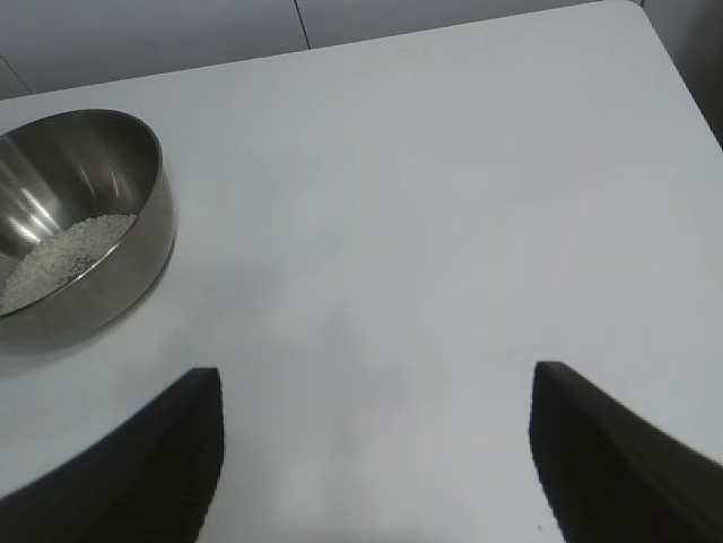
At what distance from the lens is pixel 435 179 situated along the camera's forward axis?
46.2 centimetres

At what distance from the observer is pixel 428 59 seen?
57.0 centimetres

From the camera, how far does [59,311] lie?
35.8cm

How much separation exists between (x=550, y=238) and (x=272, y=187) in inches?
8.92

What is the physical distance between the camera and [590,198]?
0.423 metres

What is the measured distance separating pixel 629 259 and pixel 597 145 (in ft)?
0.377

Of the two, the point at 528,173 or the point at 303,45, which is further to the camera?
the point at 303,45

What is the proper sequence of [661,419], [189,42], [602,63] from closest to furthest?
[661,419]
[602,63]
[189,42]

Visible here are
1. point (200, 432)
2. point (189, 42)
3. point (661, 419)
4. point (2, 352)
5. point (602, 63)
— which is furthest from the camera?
point (189, 42)

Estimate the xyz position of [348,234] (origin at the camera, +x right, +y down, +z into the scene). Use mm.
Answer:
(-13, -18, 439)

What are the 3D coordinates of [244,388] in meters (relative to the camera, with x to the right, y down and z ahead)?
(-0.076, 0.082, 0.366)

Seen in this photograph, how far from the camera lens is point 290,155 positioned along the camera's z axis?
51.0cm

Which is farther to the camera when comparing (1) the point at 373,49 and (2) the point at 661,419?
(1) the point at 373,49

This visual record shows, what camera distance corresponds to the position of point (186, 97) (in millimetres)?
593

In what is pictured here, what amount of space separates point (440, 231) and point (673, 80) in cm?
25.1

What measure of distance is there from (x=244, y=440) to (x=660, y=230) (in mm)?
304

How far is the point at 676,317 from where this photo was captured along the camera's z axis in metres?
0.354

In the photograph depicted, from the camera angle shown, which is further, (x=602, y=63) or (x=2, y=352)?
(x=602, y=63)

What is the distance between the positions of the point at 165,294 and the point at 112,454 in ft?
1.174

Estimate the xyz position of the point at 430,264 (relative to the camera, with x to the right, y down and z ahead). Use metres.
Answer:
(0.046, 0.004, 0.409)

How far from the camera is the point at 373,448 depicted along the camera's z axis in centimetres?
33.0

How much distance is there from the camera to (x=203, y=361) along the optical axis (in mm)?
383

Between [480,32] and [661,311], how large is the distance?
1.152 ft
